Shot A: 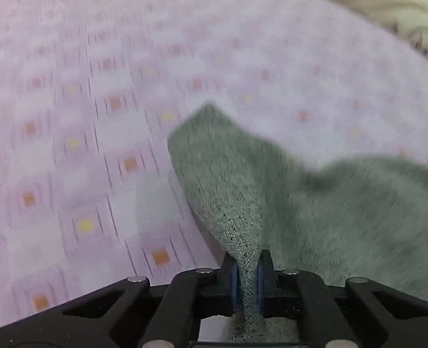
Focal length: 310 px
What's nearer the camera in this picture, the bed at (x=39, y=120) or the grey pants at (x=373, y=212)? The grey pants
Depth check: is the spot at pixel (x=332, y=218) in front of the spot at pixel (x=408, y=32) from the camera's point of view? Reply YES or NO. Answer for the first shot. YES
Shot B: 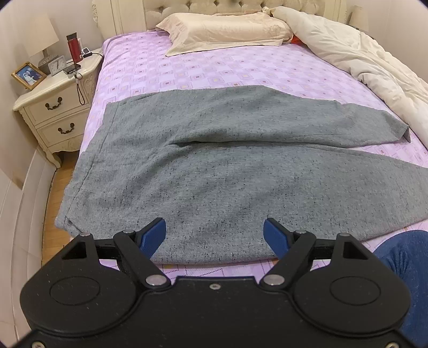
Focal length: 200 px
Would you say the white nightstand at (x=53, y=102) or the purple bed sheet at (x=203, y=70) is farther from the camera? The white nightstand
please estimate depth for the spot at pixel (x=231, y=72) 502 millimeters
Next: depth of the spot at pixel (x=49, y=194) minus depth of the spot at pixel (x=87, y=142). 535 millimeters
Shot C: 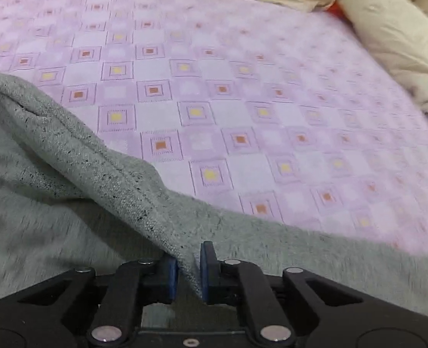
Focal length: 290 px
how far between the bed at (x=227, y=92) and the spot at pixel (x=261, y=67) 94 millimeters
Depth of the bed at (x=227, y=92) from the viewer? 333 millimeters
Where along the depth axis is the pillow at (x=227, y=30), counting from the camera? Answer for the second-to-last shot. 664 millimeters
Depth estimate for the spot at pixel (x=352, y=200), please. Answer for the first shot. 190 millimeters
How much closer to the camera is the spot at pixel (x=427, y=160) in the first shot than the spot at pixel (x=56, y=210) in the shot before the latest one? 572 millimeters
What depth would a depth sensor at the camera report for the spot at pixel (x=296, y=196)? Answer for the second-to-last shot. 258 millimeters
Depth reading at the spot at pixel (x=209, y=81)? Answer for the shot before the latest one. 467 millimeters
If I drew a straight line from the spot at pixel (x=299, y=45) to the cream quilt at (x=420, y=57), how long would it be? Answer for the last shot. 366 millimeters
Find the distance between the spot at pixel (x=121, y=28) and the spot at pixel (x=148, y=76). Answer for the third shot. 123 millimeters
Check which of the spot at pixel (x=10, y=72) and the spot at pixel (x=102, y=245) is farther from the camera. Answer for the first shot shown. The spot at pixel (x=10, y=72)
